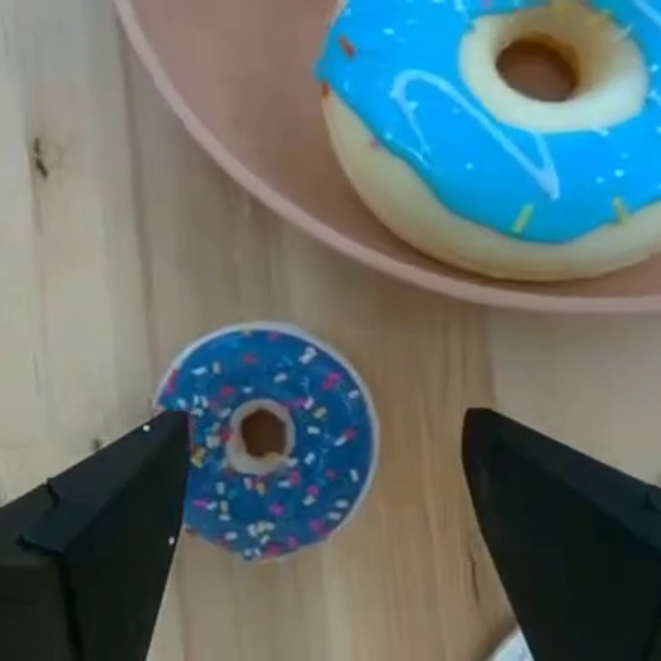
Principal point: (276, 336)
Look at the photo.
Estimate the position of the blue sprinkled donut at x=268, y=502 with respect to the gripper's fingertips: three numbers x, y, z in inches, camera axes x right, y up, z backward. (-0.5, -0.5, -0.2)
